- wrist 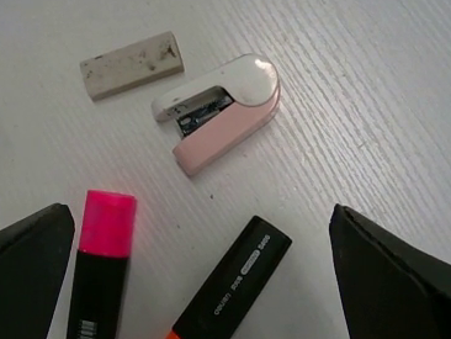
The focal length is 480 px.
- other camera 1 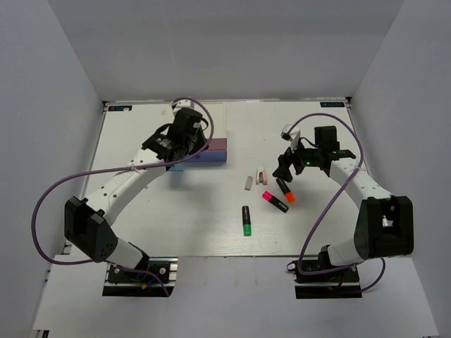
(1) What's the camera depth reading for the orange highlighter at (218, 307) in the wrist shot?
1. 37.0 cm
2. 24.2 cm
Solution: 2
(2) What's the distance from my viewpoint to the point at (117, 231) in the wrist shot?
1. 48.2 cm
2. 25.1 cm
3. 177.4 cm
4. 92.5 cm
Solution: 2
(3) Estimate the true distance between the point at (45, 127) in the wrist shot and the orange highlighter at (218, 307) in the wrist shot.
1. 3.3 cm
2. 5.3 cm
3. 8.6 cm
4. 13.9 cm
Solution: 4
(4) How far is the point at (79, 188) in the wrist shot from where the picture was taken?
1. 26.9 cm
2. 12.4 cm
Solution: 1
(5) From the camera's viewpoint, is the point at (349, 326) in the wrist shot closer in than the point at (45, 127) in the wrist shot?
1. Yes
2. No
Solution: 1
